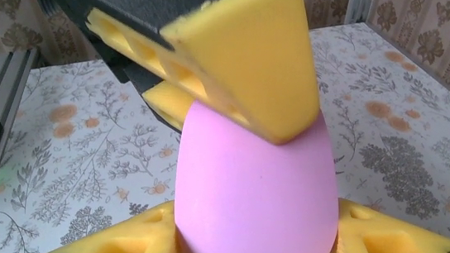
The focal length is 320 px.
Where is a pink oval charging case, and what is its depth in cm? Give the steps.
Pixel: (257, 215)
Edges: (176, 194), (337, 209)
Size in pixels = √((337 − 176)² + (209 − 194)²) = 162 px
Real size ≈ 3.9 cm
Depth = focal length × real size ÷ size in pixels = 320 × 3.9 ÷ 162 = 7.7 cm
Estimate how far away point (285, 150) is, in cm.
8.0
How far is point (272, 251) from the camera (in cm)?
7.0
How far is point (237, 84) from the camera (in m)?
0.07
